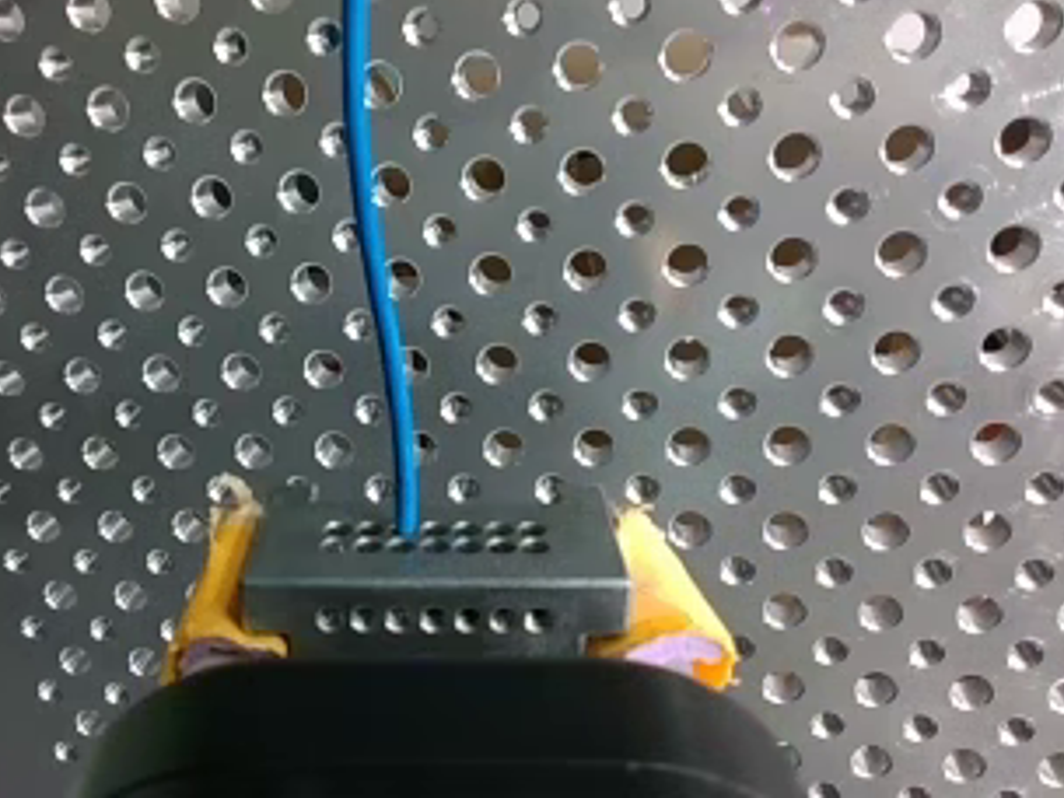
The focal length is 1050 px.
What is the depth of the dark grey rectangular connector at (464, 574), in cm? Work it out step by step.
Actual size ~ 4.0 cm
Endpoints: (246, 574), (624, 574)
Apparent size = 624 - 246 = 378 px
Depth = focal length * actual size / apparent size = 1050 * 4.0 / 378 = 11.1 cm
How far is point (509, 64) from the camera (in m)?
0.207
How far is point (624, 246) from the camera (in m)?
0.215
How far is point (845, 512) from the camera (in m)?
0.227
